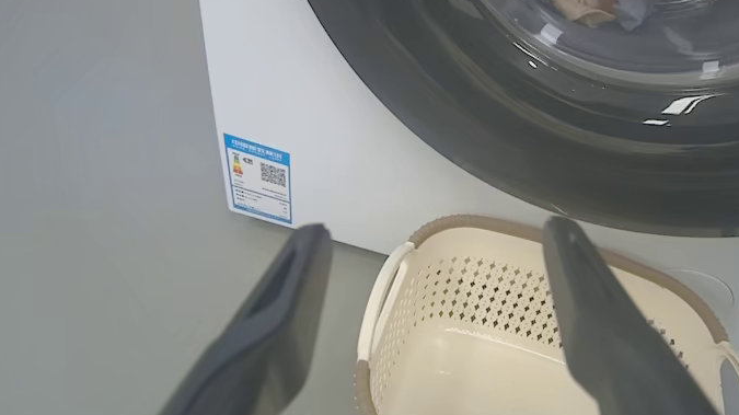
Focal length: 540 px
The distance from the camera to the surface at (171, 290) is 54.1 cm.
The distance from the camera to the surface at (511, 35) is 34.2 cm.
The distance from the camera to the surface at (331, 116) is 44.3 cm.
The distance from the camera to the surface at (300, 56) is 40.7 cm.
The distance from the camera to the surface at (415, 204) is 49.0 cm.
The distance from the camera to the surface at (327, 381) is 49.6 cm.
